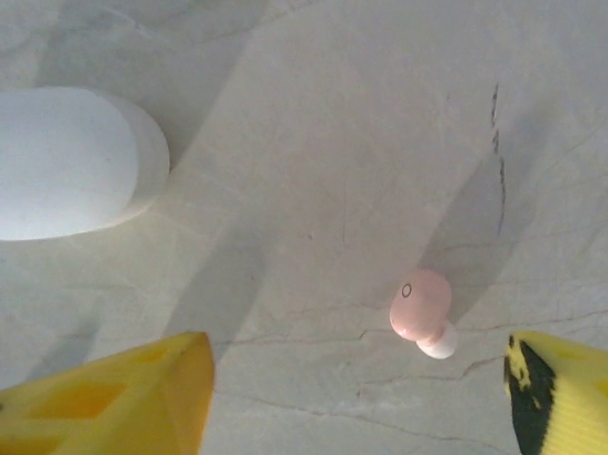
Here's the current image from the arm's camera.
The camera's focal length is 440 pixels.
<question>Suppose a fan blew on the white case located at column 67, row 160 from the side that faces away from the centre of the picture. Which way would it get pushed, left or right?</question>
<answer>Right.</answer>
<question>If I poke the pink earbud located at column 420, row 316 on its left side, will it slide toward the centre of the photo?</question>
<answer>No.</answer>
